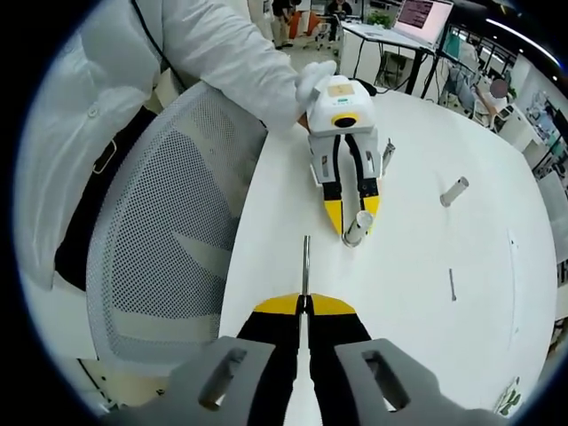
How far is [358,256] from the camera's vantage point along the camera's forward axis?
23.0 cm

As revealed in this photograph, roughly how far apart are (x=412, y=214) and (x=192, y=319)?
0.356m

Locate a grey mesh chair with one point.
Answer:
(169, 240)

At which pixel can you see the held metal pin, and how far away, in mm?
(358, 228), 191 mm

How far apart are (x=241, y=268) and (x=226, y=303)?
0.052 meters

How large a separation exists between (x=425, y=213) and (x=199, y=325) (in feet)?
1.246

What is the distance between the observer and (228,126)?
0.271 m

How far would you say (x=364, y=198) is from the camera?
0.699ft

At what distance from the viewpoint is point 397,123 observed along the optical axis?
0.354 m

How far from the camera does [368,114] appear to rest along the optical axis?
0.154m

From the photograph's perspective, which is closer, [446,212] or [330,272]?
[330,272]

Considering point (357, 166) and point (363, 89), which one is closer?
point (363, 89)

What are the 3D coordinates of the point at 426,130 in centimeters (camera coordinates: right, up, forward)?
(32.1, 20.7, 34.9)

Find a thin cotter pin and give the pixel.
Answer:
(305, 259)

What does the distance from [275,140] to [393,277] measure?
0.989 feet

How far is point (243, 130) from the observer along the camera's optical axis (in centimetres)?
30.0

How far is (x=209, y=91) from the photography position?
0.228 m

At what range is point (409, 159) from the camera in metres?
0.303

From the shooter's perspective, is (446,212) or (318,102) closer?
(318,102)

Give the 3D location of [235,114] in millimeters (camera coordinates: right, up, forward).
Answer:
(-106, 171, 278)

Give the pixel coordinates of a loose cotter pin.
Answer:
(452, 284)
